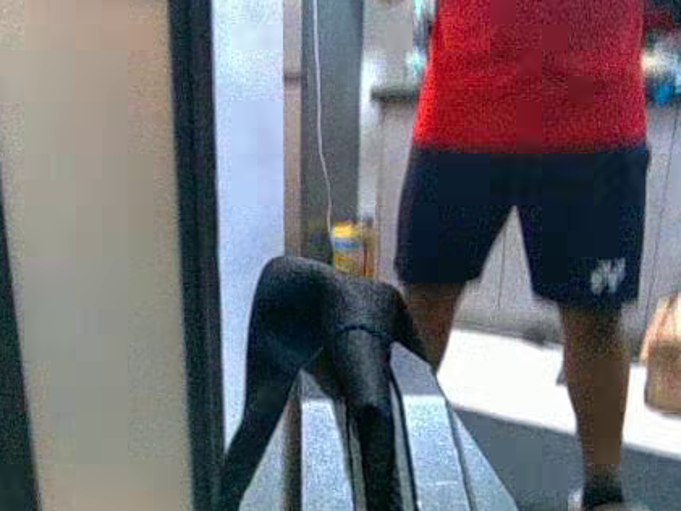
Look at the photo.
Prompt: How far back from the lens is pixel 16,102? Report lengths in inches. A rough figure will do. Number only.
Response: 30

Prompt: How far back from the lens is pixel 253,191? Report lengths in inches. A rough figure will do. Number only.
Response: 43

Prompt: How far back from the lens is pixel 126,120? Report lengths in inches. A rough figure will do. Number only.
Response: 35

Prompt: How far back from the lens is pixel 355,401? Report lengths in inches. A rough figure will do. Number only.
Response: 3

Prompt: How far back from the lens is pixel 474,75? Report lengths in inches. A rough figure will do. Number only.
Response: 41

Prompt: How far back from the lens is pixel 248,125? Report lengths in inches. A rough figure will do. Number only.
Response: 42

